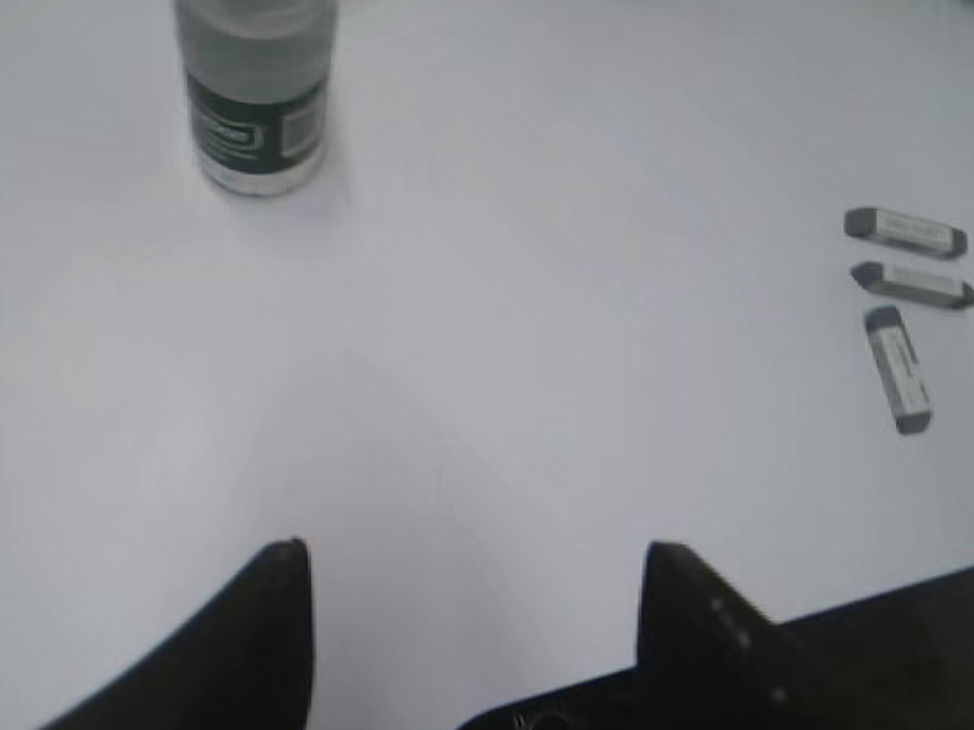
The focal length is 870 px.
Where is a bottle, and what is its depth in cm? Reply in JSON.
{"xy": [257, 36], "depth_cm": 30.4}
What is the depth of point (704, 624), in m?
0.09
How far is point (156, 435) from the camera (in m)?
0.36
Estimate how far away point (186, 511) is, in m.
0.35
